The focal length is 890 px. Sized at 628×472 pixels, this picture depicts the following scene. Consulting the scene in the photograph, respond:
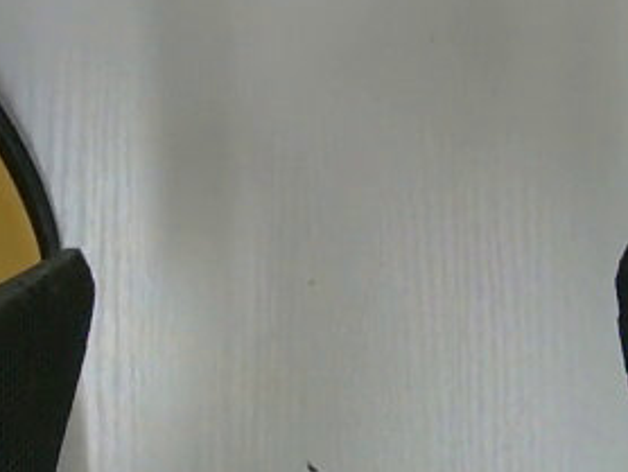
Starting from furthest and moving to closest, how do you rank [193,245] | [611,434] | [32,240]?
[611,434] > [193,245] > [32,240]

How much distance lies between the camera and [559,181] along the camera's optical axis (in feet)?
1.000

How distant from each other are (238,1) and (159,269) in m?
0.092

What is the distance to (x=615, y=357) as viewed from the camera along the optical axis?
1.036 feet

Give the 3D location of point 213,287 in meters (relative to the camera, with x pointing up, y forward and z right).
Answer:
(-0.017, 0.297, -0.033)

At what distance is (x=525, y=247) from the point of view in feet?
1.006

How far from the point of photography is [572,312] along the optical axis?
0.312 m

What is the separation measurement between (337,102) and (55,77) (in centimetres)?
9.1

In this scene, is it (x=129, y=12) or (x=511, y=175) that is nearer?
(x=129, y=12)

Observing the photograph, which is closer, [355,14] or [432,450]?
[355,14]

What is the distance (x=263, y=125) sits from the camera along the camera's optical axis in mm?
291

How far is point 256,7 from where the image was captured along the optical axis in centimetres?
28.6

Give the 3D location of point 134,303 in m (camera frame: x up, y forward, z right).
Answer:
(-0.022, 0.295, -0.058)

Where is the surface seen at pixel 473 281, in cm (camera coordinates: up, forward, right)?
(-1.5, 30.6, 5.5)

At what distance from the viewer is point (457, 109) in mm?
298

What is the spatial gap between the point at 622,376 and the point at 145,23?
0.674 feet

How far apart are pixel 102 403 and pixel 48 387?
171 mm

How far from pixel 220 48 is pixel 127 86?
0.106ft

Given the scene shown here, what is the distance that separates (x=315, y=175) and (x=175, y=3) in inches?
2.84

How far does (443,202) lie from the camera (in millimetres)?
301

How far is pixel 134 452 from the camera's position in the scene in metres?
0.302

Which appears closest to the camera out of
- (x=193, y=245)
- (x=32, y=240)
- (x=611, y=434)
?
(x=32, y=240)
